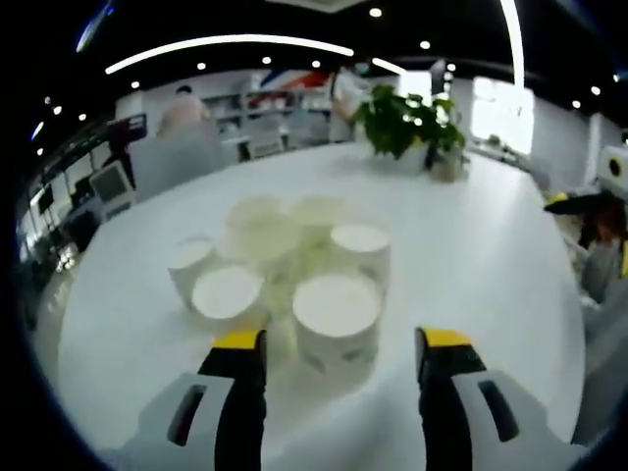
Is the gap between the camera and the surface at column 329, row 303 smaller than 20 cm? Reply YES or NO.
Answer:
YES.
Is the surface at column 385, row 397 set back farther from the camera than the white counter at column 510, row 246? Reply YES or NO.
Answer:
NO.
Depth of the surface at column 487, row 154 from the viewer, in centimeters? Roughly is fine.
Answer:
220 cm.
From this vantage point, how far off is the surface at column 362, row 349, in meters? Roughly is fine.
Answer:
0.11 m.
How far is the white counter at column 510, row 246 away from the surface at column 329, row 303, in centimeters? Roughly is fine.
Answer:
38 cm.
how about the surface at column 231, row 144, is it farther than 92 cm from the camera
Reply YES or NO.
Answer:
YES.
